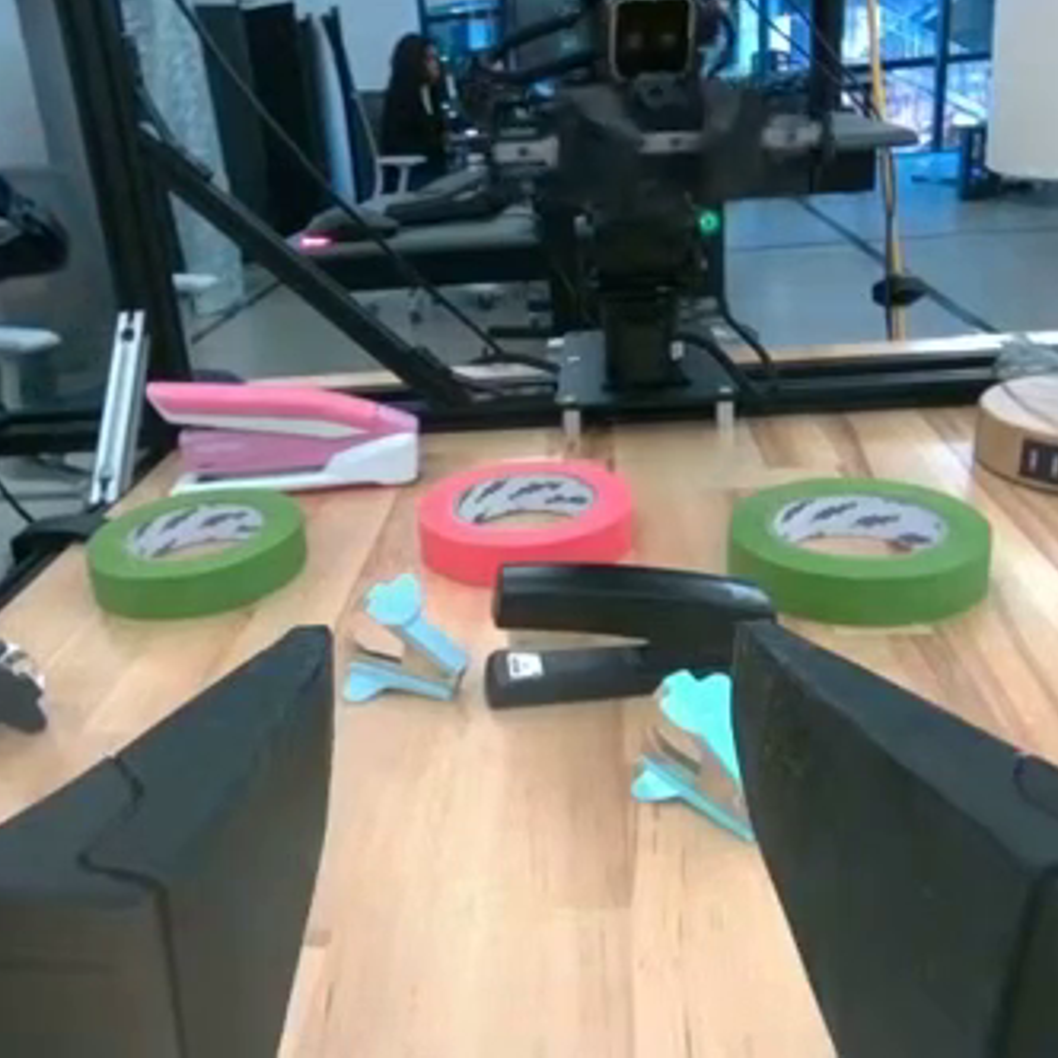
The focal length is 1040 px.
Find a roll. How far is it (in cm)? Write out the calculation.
Location: (916, 584)
Opposite edges: (728, 552), (989, 552)
Apparent size = 989 − 728 = 261 px
Real size ≈ 11.5 cm
Depth = focal length × real size / apparent size = 1040 × 11.5 / 261 = 45.8 cm
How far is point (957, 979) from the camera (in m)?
0.069
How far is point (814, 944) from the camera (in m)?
0.088
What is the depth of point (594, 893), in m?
0.329
